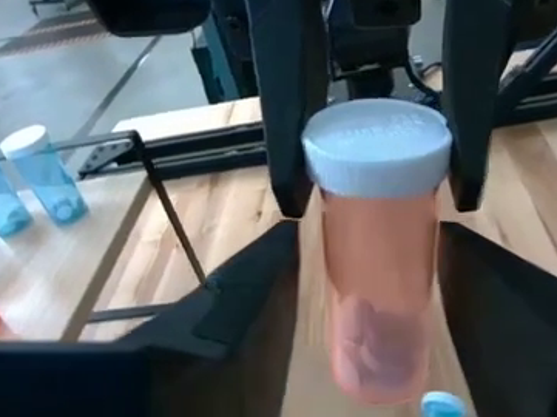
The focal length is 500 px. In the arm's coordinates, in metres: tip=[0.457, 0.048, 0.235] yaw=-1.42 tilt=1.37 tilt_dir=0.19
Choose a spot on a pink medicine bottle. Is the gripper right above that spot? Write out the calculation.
Pink medicine bottle: pixel (375, 264)
Spot straight below the gripper: (378, 245)
Error right in the image ≈ -0.001 m
Error up in the image ≈ -0.004 m
Image right, in the arm's axes = (cos(yaw), sin(yaw)) = (cos(-1.42), sin(-1.42)) = (0.150, -0.989)
Image up, in the arm's axes = (-sin(yaw), cos(yaw)) = (0.989, 0.150)
Move = error right * image right + error up * image up = -0.001 * (0.150, -0.989) + (-0.004) * (0.989, 0.150) = (-0.004, 0.000) m
New position = tip + move = (0.457, 0.048) + (-0.004, 0.000) = (0.453, 0.048) m
Distance to move = sqrt((-0.004)^2 + 0.000^2) = 0.004 m
Lined up (within 0.02 m)? 0.004 < 0.02, so yes
